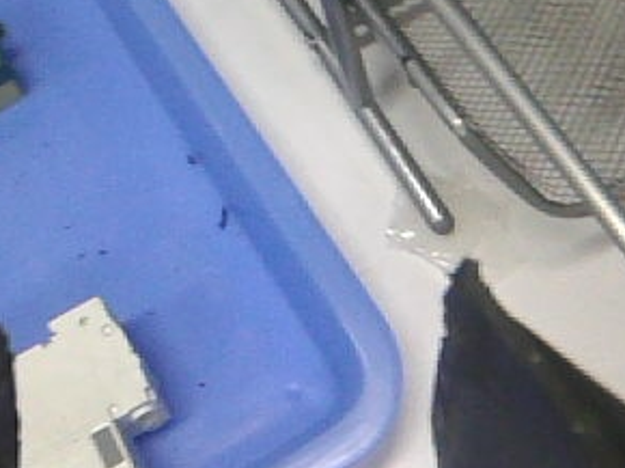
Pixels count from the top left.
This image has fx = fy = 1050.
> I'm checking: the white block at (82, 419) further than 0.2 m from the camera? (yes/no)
yes
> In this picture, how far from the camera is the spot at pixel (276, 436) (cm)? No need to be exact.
39 cm
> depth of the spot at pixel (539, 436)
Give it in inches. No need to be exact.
4 in
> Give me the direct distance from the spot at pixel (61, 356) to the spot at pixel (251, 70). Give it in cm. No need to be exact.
15 cm
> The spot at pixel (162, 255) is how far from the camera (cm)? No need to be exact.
42 cm
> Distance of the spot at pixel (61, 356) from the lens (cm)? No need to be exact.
37 cm
